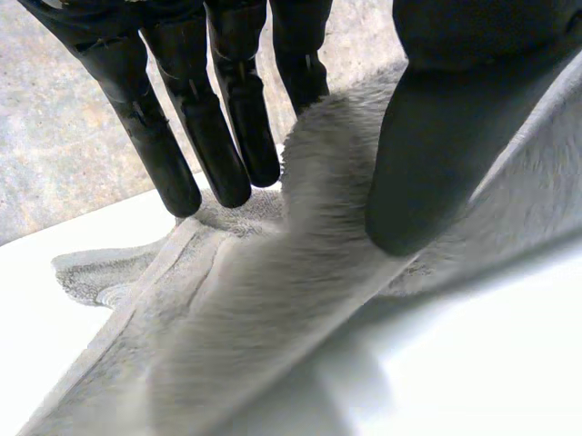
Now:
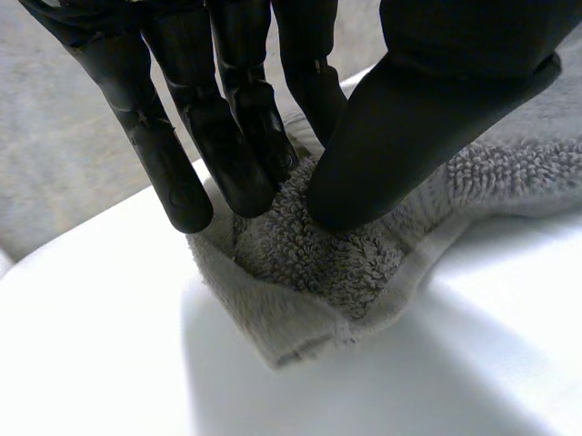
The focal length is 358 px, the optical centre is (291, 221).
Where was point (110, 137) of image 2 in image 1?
[84, 160]
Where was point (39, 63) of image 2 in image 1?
[33, 93]
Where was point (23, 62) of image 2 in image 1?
[19, 91]
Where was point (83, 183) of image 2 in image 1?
[54, 194]
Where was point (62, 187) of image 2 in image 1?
[35, 196]
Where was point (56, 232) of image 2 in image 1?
[23, 233]
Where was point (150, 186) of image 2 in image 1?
[112, 205]
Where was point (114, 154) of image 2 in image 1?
[85, 175]
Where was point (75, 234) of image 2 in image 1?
[39, 238]
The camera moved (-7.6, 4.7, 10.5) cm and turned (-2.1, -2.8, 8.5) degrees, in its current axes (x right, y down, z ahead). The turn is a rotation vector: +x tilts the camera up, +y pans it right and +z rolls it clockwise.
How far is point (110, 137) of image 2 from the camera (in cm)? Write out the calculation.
Match in image 1: (84, 160)
Lens distortion: small
Corrected for the turn = (84, 160) rotated by (2.1, 2.8, -8.5) degrees = (98, 178)
Parallax in y = 178 - 137 = 41 px
Pixels from centre = 178 - 221 = -43 px
Depth = (focal length * move down - pixels from centre * move ahead) / parallax = (358 * 4.7 - (-43) * 10.5) / 41 = (1682.6 - (-451.5)) / 41 = 2134.1 / 41 = 52.1 cm
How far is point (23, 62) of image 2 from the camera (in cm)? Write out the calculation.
Match in image 1: (19, 91)
Lens distortion: small
Corrected for the turn = (19, 91) rotated by (2.1, 2.8, -8.5) degrees = (26, 121)
Parallax in y = 121 - 62 = 59 px
Pixels from centre = 121 - 221 = -100 px
Depth = (focal length * move down - pixels from centre * move ahead) / parallax = (358 * 4.7 - (-100) * 10.5) / 59 = (1682.6 - (-1050)) / 59 = 2732.6 / 59 = 46.3 cm
